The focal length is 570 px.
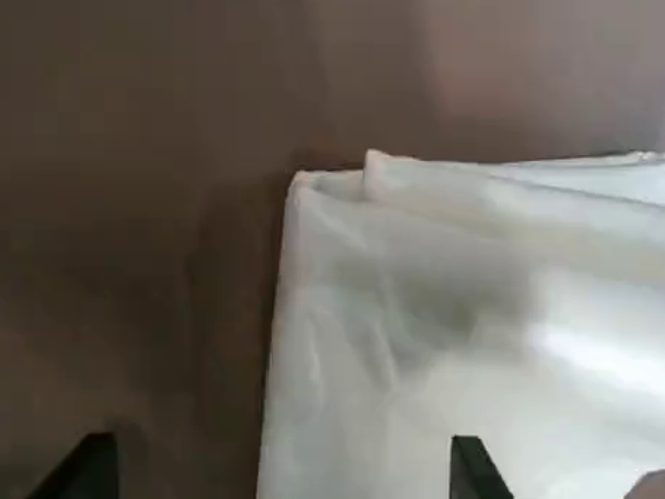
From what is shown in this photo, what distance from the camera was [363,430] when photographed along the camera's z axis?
7.06 inches

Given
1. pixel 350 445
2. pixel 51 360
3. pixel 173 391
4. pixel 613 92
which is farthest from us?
pixel 613 92

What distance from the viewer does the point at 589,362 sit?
0.172m

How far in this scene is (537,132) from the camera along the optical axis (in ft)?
0.673

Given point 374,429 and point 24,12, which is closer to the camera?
point 24,12

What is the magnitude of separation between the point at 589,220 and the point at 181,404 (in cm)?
13.0

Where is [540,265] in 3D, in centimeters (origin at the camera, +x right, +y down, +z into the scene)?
(5.9, 0.5, 16.4)

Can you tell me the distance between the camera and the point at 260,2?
130mm

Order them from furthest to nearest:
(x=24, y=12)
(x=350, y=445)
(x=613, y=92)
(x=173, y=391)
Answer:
(x=613, y=92) > (x=350, y=445) > (x=173, y=391) > (x=24, y=12)

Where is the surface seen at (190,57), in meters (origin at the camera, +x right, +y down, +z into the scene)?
(-0.032, -0.043, 0.126)

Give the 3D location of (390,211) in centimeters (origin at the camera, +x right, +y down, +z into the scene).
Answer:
(1.6, -1.0, 15.3)

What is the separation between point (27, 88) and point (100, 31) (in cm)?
1.8

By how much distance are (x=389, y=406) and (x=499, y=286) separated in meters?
0.051

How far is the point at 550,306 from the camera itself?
0.165 meters

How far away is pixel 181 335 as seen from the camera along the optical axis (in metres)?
0.152

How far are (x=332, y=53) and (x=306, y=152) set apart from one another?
1.03 inches

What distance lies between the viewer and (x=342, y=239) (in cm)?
15.2

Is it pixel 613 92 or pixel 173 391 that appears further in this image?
pixel 613 92

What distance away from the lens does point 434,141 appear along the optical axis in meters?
0.178

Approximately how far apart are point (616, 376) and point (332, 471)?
0.304ft

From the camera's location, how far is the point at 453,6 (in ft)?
0.531

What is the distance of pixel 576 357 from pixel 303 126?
0.106 metres

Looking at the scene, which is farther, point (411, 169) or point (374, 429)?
point (374, 429)
